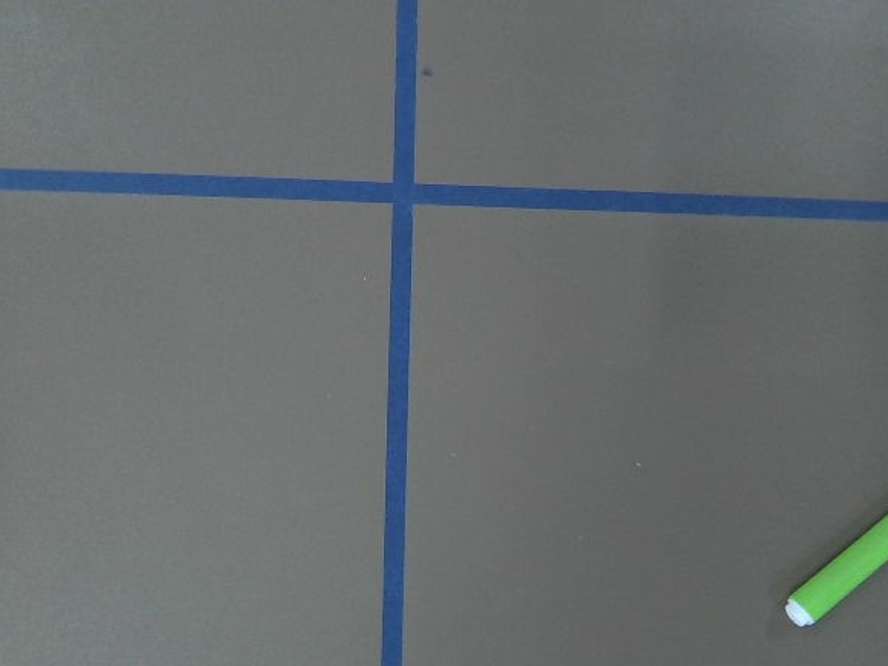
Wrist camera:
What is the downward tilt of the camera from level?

87°

